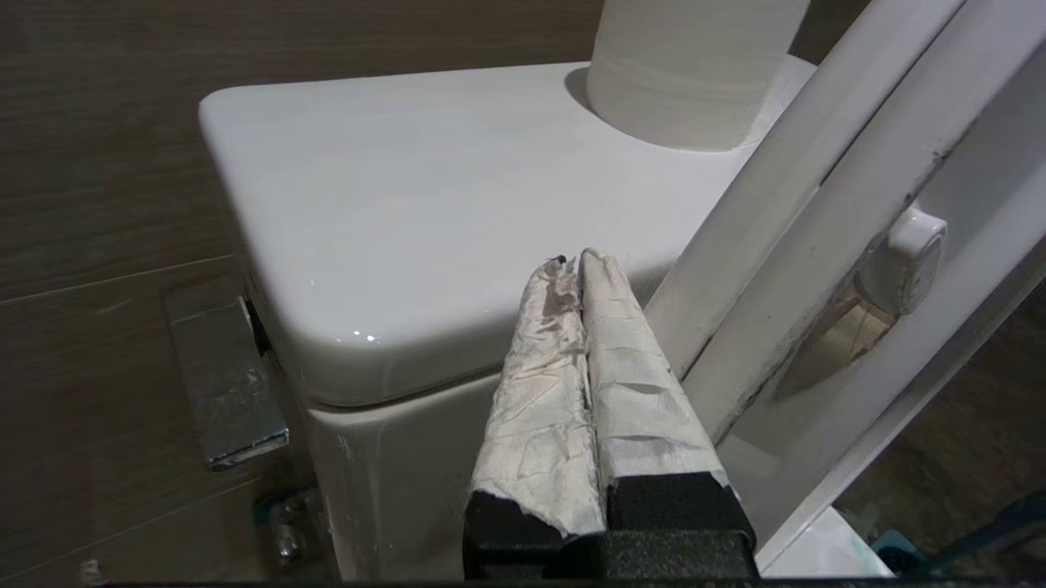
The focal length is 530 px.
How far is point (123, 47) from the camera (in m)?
0.295
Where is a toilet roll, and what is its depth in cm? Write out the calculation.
Pixel: (688, 54)
Edges: (587, 75), (774, 75)
Size in pixels = 774 - 587 = 187 px
Actual size ≈ 9.2 cm
Depth = focal length * actual size / size in pixels = 530 * 9.2 / 187 = 26.1 cm
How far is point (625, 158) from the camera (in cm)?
25.2
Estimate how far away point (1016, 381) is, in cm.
101.1
